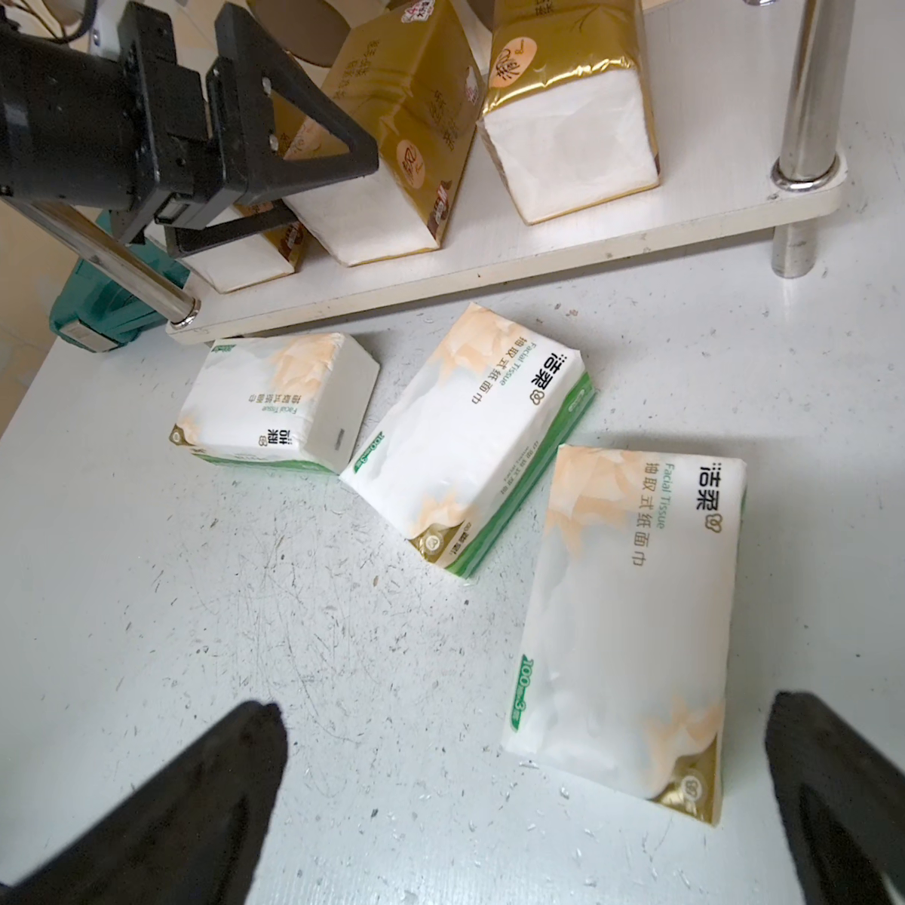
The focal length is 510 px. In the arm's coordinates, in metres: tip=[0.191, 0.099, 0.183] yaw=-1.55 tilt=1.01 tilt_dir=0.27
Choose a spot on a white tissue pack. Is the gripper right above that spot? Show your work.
White tissue pack: pixel (616, 714)
Spot straight below the gripper: (631, 737)
Offset right in the image ≈ -0.006 m
Offset up in the image ≈ 0.007 m
Image right, in the arm's axes = (cos(yaw), sin(yaw)) = (cos(-1.55), sin(-1.55)) = (0.021, -1.000)
Image up, in the arm's axes = (-sin(yaw), cos(yaw)) = (1.000, 0.021)
Move = offset right × image right + offset up × image up = -0.006 × (0.021, -1.000) + 0.007 × (1.000, 0.021) = (0.007, 0.006) m
Target = tip + move = (0.191, 0.099) + (0.007, 0.006) = (0.198, 0.105) m
Distance to move = √(0.007² + 0.006²) = 0.009 m
Lined up (within 0.02 m)? 0.009 < 0.02, so yes
